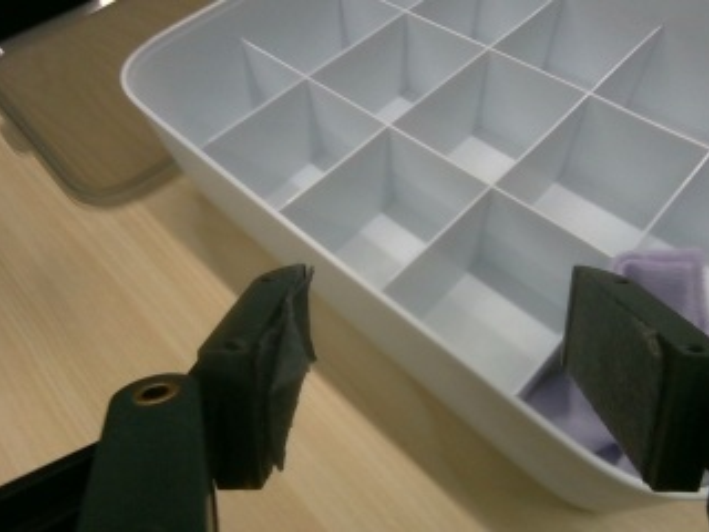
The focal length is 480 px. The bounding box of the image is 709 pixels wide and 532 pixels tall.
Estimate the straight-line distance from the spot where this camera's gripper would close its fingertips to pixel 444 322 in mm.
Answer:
125

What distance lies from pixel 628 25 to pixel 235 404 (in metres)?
0.307

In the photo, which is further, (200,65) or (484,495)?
(200,65)

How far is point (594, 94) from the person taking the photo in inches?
9.39

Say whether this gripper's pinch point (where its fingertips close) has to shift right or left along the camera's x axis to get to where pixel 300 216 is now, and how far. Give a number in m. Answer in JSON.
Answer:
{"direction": "left", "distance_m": 0.043}

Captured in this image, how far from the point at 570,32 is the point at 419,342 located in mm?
247

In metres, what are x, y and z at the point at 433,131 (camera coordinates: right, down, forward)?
(0.045, -0.076, 0.269)

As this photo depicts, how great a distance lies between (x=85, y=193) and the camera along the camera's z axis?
311 mm

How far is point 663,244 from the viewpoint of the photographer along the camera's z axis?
238 mm

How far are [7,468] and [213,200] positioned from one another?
156 mm

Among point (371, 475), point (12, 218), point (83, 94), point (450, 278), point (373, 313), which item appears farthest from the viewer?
point (83, 94)

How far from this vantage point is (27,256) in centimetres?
29.4

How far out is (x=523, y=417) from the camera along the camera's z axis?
134mm

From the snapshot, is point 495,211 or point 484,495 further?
point 495,211

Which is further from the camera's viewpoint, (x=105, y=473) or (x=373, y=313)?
(x=373, y=313)

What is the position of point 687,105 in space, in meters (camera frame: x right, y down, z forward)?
(0.194, -0.094, 0.264)

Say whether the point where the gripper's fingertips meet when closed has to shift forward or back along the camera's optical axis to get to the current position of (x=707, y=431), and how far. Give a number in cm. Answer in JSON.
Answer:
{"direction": "back", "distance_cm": 4.5}

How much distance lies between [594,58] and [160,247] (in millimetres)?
289

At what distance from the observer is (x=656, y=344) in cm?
6.9

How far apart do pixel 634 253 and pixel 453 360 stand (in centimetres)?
8.0

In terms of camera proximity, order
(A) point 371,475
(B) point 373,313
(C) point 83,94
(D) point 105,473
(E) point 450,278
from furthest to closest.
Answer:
(C) point 83,94
(E) point 450,278
(A) point 371,475
(B) point 373,313
(D) point 105,473

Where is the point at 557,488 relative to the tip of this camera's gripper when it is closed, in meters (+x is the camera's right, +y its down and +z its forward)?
(0.057, 0.076, 0.060)

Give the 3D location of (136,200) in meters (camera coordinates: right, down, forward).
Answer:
(-0.134, -0.040, 0.308)

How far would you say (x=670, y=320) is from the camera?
0.073 m

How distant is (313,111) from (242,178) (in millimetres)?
56

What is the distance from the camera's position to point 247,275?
265 millimetres

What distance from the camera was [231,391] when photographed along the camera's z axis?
0.069 meters
